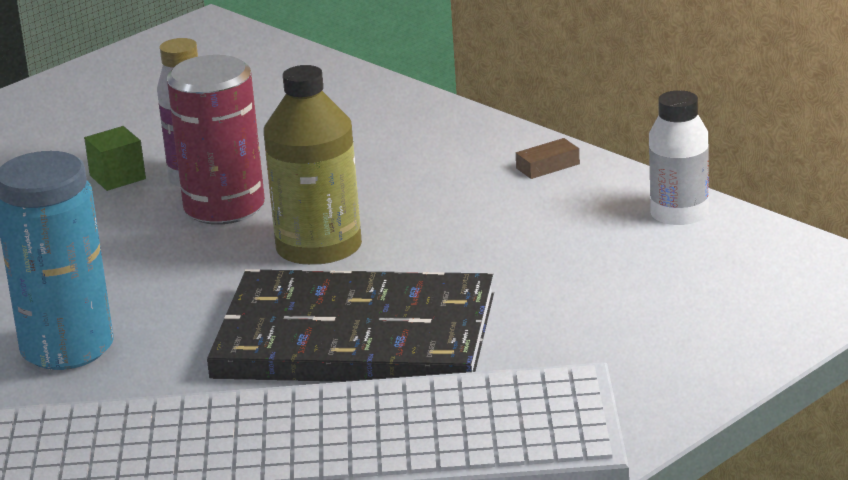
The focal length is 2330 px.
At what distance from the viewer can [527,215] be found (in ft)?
6.031

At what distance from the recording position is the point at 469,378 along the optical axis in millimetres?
1597

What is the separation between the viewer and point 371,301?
170.0 cm

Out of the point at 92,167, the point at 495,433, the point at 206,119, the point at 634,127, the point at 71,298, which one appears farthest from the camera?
the point at 634,127

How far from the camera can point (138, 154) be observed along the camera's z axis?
192.5 centimetres

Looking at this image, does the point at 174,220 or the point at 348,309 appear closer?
the point at 348,309

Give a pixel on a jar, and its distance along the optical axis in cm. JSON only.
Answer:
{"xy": [53, 260], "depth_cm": 162.6}

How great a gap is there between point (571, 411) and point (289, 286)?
274mm

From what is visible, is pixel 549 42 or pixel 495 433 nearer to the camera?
pixel 495 433

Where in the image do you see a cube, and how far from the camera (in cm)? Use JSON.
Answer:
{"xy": [115, 158], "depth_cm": 191.5}

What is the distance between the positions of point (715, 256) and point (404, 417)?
32.3cm

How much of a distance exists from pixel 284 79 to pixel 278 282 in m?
0.152

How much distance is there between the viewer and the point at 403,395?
158.9 centimetres

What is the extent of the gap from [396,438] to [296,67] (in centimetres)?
35.2

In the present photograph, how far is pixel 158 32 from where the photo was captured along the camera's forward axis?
221.3 cm

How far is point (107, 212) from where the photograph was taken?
1.889 metres

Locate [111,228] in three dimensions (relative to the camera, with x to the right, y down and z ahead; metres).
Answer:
(-0.250, -0.009, 1.864)

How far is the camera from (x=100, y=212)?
1890mm

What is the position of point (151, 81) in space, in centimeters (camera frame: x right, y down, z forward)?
(-24.7, -14.4, 211.3)
